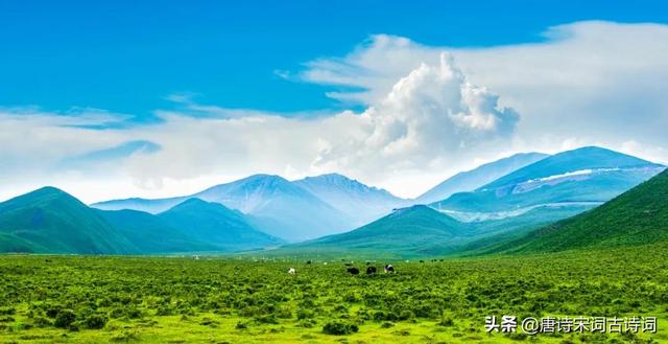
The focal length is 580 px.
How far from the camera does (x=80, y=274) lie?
6556 cm

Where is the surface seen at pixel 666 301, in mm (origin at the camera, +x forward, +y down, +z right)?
(38688, 8572, 22018)

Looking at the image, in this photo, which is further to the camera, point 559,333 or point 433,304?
point 433,304

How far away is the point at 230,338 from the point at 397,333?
837cm

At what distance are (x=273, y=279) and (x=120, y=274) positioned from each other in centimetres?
1871

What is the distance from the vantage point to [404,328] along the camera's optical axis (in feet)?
102

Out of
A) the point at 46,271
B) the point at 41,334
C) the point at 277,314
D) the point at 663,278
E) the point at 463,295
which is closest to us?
the point at 41,334

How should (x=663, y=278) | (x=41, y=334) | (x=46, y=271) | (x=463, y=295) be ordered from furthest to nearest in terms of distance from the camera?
(x=46, y=271) > (x=663, y=278) > (x=463, y=295) > (x=41, y=334)

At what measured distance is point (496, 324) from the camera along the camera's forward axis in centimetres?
3144

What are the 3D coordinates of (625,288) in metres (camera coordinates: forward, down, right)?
(46.09, 9.14, 23.02)

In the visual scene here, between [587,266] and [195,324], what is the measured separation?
2400 inches

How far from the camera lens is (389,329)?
30953 millimetres

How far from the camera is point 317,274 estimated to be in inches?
2901

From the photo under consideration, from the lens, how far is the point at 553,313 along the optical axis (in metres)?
36.2

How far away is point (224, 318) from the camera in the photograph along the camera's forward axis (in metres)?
34.4

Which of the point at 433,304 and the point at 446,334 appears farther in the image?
the point at 433,304

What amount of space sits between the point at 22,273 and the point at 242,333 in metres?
45.6

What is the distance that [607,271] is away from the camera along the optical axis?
212 feet

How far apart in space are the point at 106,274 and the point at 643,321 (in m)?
55.4

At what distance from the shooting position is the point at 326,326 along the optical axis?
2988 centimetres

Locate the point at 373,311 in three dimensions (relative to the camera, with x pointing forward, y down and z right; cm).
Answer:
(3706, 881, 248)

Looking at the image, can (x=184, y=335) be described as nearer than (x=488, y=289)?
Yes

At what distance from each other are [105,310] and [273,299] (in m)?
12.0
